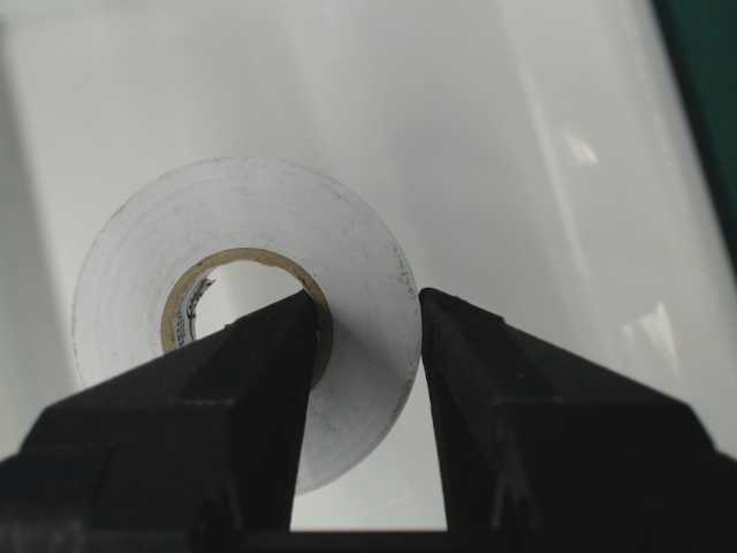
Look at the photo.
(1) Which one is closer to the lens, pixel <373, 437> or pixel <689, 98>, in this image?
Solution: pixel <373, 437>
(2) Give me the depth of the case located at <518, 138>.
Solution: approximately 0.247 m
(3) Distance of pixel <267, 127> relative to the case located at <518, 138>?
Solution: approximately 0.082 m
(4) If you stretched a string from pixel <708, 365> straight to pixel <75, 150>, how long would it be?
Solution: approximately 0.213 m
(5) Pixel <502, 45> is how far from the camera?
Solution: approximately 0.249 m
(6) Give me the depth of pixel <708, 365>.
Solution: approximately 0.244 m
